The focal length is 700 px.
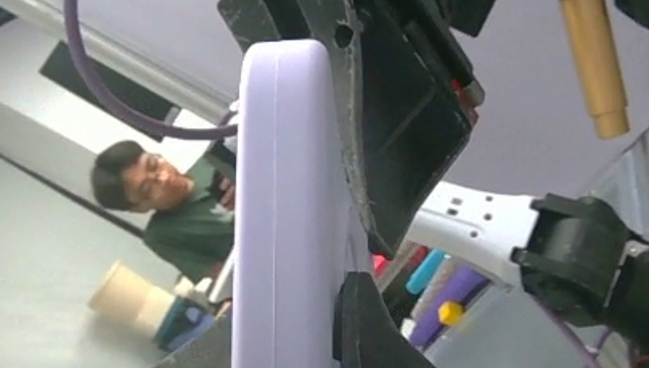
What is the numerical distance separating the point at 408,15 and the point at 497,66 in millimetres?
552

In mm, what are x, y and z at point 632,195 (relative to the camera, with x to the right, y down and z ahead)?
(337, 12, 754)

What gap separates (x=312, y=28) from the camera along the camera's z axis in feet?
0.848

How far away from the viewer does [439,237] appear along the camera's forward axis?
582mm

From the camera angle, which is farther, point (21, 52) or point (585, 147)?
point (21, 52)

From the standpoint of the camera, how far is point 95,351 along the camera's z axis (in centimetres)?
312.5

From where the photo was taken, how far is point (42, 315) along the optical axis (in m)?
3.157

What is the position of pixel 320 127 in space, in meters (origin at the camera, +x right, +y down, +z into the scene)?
(0.000, -0.008, 0.094)

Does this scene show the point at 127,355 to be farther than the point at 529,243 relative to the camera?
Yes

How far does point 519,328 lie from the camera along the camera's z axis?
0.841m

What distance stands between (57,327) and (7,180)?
2.839 feet

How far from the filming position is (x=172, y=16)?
869 mm

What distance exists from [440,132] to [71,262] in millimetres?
3385

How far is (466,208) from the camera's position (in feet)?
1.879

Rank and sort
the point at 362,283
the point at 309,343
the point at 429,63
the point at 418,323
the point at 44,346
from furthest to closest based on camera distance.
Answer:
the point at 44,346, the point at 418,323, the point at 429,63, the point at 362,283, the point at 309,343

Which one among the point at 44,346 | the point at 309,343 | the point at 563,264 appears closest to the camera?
the point at 309,343

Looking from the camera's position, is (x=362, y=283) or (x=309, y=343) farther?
(x=362, y=283)

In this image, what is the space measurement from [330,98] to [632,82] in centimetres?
76.2

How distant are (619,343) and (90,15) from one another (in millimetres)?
727

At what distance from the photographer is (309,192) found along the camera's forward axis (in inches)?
3.53

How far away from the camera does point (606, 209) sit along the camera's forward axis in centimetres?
54.1

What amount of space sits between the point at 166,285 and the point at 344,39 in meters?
3.348

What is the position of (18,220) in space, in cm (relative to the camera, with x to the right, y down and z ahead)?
(-149.2, 18.1, 342.6)
